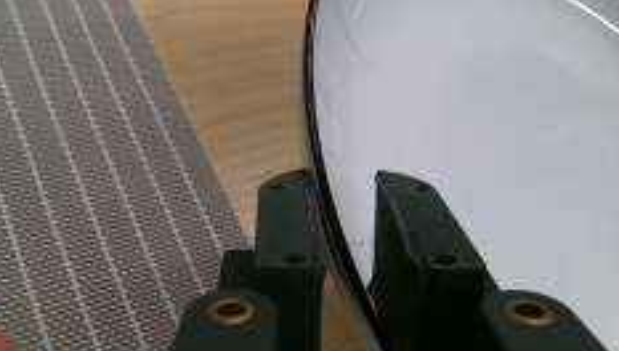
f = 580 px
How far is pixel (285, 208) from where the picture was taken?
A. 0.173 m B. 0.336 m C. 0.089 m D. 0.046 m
C
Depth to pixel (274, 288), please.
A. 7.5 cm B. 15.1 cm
A
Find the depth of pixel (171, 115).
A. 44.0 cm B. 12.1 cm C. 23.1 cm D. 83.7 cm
C
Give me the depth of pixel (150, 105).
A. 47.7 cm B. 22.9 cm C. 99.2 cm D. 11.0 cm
B
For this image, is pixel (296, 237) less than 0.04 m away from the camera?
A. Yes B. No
B
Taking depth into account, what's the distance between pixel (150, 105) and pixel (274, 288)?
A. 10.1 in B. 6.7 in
B
